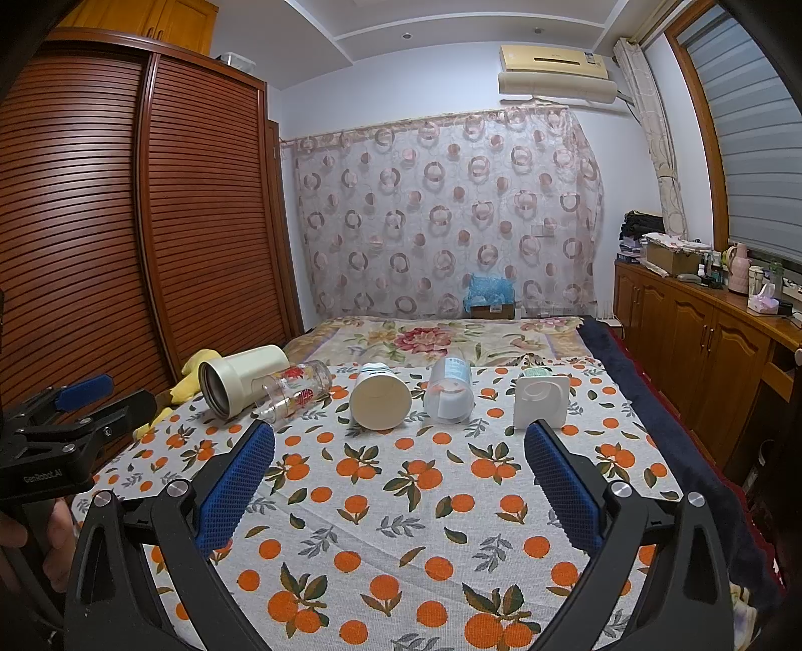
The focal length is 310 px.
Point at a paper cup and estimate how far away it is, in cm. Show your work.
Pixel: (380, 396)
Opposite edges: (354, 387), (409, 409)
Apparent size = √((409 - 354)² + (409 - 387)²) = 59 px
True size ≈ 6.9 cm
Depth = focal length · true size / apparent size = 310 · 6.9 / 59 = 36.3 cm
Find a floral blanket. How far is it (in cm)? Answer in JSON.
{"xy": [360, 340], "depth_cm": 141.9}
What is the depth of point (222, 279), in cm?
107.1
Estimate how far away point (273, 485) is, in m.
0.271
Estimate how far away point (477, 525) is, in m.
0.211
